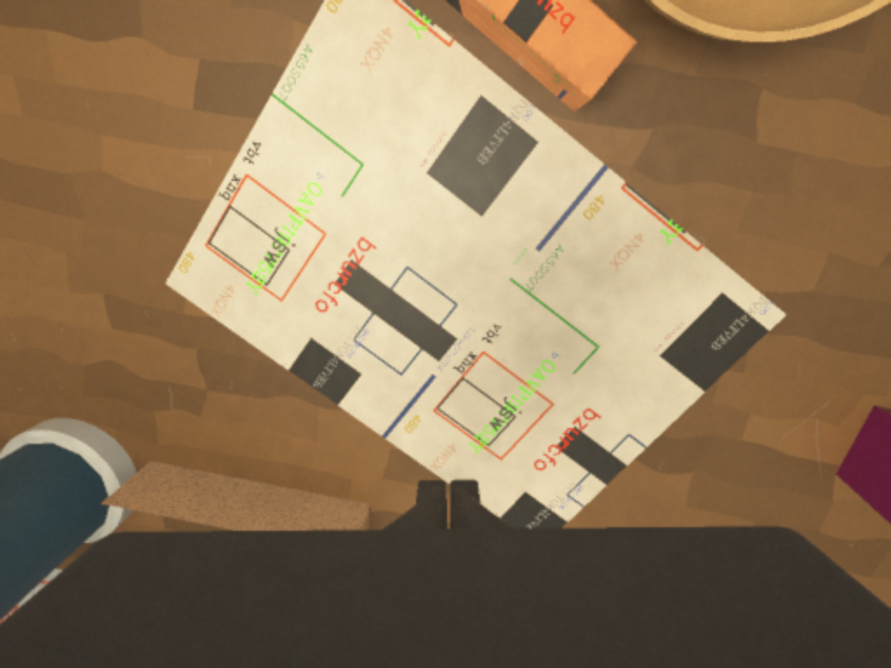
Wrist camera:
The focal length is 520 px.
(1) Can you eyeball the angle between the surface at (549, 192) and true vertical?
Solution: 90 degrees.
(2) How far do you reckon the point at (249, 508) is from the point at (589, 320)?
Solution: 24 centimetres.
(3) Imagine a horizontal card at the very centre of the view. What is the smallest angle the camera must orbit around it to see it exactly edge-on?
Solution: 71 degrees.
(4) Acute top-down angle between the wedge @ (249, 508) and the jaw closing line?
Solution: 10 degrees.
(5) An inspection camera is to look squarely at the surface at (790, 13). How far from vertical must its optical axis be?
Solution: 65 degrees.
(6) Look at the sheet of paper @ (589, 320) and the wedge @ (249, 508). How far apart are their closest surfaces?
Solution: 5 centimetres.
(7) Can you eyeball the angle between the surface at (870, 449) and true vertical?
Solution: 0 degrees.
